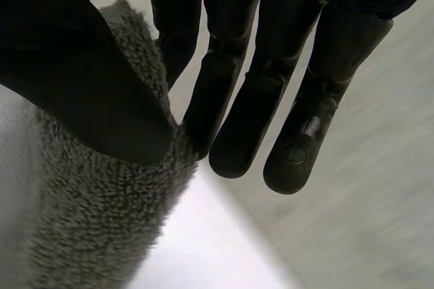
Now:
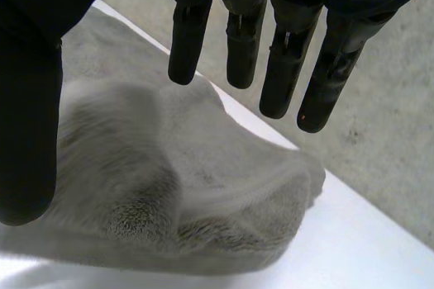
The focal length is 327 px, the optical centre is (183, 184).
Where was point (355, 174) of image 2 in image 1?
[270, 249]
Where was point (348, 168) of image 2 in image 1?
[266, 242]
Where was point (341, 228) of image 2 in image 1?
out of view
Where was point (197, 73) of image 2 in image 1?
hidden
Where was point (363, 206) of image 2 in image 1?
[267, 284]
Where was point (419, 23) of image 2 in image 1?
[348, 131]
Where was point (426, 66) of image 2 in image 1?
[346, 171]
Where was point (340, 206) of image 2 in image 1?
[242, 285]
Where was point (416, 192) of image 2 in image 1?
[317, 280]
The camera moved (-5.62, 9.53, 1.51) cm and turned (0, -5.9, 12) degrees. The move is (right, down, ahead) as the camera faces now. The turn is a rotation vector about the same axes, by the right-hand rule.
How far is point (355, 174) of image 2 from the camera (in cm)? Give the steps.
Same point in image 1: (270, 249)
Lens distortion: small
Without the rotation = (270, 249) rotated by (0, 5.9, -12) degrees = (319, 228)
Shift in y = 228 - 174 = 54 px
Pixels from centre = 228 - 184 = 44 px
Depth = (focal length × move down - pixels from centre × move ahead) / shift = (327 × 9.53 - 44 × 1.51) / 54 = (3116.31 - 66.44) / 54 = 3049.87 / 54 = 56.5 cm
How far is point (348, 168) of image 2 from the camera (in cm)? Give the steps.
Same point in image 1: (266, 242)
Lens distortion: small
Without the rotation = (266, 242) rotated by (0, 5.9, -12) degrees = (313, 221)
Shift in y = 221 - 168 = 53 px
Pixels from centre = 221 - 184 = 37 px
Depth = (focal length × move down - pixels from centre × move ahead) / shift = (327 × 9.53 - 37 × 1.51) / 53 = (3116.31 - 55.87) / 53 = 3060.44 / 53 = 57.7 cm
